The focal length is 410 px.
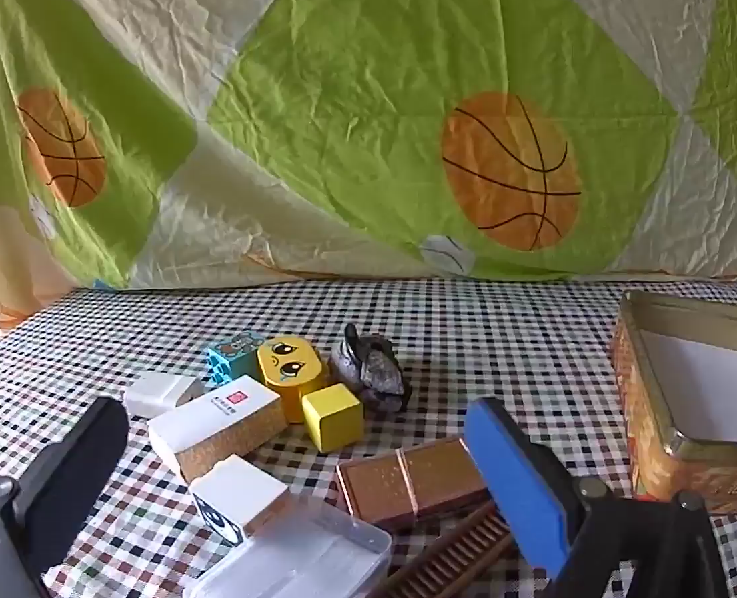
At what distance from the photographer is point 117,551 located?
0.151m

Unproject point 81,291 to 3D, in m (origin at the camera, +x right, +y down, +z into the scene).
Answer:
(-0.402, -0.009, 0.475)

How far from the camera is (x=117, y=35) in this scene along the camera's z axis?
32.3 cm

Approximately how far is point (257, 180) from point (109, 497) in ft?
1.110

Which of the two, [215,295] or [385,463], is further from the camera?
[215,295]

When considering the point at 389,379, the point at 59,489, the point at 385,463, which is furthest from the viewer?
the point at 389,379

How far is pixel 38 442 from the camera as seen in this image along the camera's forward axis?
0.211 meters

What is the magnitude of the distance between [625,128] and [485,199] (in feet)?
0.627

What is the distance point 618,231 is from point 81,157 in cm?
63.3

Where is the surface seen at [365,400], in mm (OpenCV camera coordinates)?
(-1, 67, 264)

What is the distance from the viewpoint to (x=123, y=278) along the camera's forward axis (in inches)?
17.03

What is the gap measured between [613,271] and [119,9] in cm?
63.7

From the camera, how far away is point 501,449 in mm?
94

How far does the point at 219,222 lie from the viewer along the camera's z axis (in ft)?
1.399

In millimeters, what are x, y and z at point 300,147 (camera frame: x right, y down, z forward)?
(-64, -151, 381)

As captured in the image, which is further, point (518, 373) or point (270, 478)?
point (518, 373)

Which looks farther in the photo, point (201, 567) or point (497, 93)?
point (497, 93)

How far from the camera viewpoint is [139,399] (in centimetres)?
24.5

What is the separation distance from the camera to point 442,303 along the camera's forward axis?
414 millimetres

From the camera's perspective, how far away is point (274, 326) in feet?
1.258

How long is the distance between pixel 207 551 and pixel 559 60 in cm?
48.4

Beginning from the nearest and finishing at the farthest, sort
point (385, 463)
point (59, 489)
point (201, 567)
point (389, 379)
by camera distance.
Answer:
point (59, 489) < point (201, 567) < point (385, 463) < point (389, 379)

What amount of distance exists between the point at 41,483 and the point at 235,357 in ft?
0.730
